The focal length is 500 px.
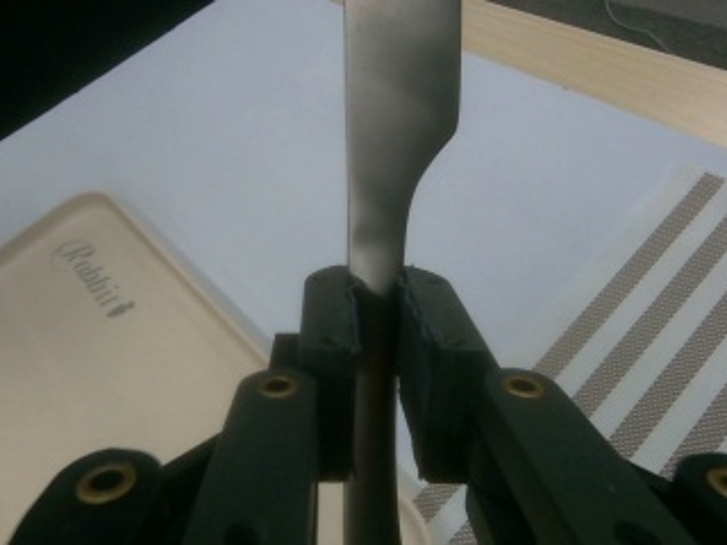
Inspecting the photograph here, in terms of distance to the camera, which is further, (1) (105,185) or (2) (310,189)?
(1) (105,185)

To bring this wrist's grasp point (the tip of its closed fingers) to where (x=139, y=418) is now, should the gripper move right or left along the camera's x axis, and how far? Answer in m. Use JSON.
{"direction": "left", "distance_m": 0.129}

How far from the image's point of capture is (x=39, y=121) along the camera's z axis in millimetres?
467

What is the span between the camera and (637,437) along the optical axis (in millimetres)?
236

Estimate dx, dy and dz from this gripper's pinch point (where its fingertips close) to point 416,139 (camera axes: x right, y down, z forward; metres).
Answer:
(0.008, -0.028, -0.032)

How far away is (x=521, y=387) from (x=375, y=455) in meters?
0.04

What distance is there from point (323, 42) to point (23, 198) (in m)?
0.30

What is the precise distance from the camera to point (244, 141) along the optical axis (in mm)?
400

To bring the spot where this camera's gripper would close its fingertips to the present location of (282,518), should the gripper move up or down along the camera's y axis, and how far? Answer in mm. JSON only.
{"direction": "down", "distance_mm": 16}

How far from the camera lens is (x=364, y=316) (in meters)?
0.09

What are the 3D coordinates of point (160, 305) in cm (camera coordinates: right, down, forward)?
(-13.4, 2.2, 31.7)

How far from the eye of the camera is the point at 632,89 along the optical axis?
1.217 ft

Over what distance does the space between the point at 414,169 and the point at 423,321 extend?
1.01 inches

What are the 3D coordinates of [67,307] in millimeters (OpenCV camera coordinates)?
(-206, 25, 328)

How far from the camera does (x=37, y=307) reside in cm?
33.2

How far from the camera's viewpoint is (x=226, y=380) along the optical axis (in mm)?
280

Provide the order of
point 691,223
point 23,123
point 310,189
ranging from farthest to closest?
point 23,123 → point 310,189 → point 691,223

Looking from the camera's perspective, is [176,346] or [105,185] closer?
[176,346]

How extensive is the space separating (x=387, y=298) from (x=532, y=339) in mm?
207

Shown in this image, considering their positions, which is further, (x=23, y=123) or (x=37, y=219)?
(x=23, y=123)

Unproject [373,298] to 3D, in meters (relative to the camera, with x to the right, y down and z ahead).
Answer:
(0.002, 0.004, 0.085)

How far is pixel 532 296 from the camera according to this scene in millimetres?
285

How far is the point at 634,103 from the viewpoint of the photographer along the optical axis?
0.36 meters

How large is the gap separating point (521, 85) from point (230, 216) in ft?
0.79

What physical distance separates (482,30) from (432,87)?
41.4cm

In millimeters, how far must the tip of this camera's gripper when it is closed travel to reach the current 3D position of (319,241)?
223

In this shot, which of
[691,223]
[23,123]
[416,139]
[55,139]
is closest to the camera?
[416,139]
